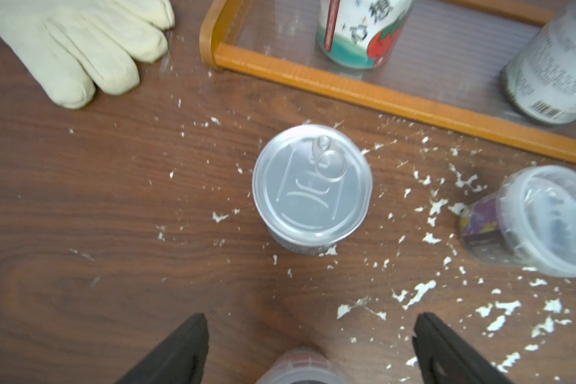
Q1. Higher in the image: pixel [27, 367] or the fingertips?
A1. The fingertips are higher in the image.

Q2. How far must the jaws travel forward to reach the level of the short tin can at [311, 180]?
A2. About 72 millimeters along the axis.

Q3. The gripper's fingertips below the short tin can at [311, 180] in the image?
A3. Yes.

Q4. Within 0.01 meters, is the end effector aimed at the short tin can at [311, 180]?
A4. No

